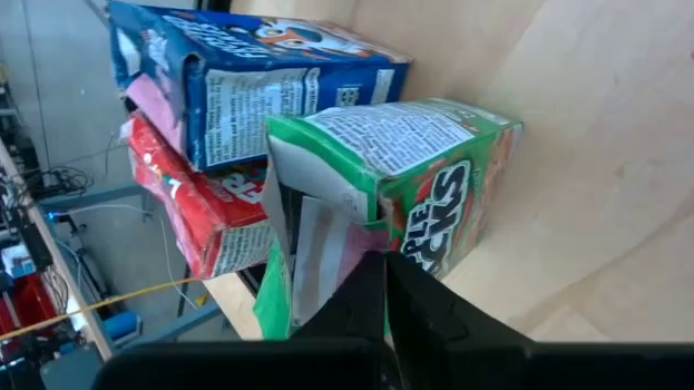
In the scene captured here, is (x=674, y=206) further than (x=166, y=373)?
Yes

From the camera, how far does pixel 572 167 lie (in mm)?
158

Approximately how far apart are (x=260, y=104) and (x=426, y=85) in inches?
3.71

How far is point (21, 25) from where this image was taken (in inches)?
138.89

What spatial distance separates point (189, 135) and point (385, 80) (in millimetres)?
99

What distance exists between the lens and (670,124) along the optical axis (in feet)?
0.437

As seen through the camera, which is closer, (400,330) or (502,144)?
(400,330)

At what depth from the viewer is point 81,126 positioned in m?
3.303

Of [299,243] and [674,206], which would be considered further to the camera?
[674,206]

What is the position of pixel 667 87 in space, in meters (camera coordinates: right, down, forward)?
(0.118, -0.039, 0.131)

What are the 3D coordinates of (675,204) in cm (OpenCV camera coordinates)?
(12.8, 0.4, 13.8)

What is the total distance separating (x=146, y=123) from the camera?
16.1 cm

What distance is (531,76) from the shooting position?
15.9cm

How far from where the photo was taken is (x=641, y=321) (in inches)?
6.13

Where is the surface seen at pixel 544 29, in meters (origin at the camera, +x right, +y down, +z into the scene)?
(0.083, -0.070, 0.151)

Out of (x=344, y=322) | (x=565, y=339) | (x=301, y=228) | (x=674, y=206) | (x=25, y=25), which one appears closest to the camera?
(x=344, y=322)

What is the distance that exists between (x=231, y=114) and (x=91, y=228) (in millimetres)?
4070

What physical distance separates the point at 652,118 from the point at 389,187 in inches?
4.66

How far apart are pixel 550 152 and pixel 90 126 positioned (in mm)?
3830

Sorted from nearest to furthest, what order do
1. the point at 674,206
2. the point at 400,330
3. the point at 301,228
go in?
the point at 400,330 → the point at 301,228 → the point at 674,206

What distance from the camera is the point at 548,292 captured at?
17.9cm

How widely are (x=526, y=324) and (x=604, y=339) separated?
3.5 cm

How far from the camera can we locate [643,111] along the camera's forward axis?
13.7cm
